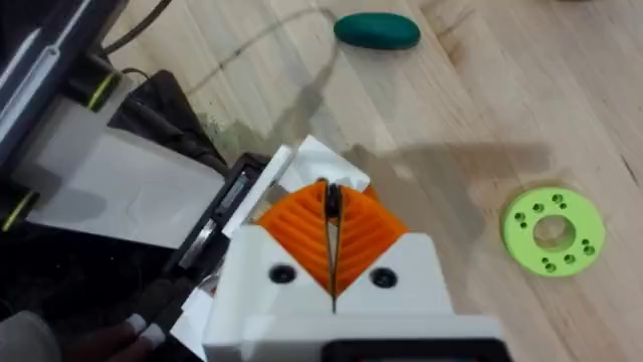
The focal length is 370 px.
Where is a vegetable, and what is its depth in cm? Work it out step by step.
Position in the image: (377, 29)
Endpoints: (334, 31), (419, 31)
Apparent span = 419 - 334 = 85 px
Physical span ≈ 8.8 cm
Depth = focal length × physical span / apparent span = 370 × 8.8 / 85 = 38.3 cm
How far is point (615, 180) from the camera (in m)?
0.357
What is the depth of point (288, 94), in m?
0.427
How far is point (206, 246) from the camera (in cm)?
25.0
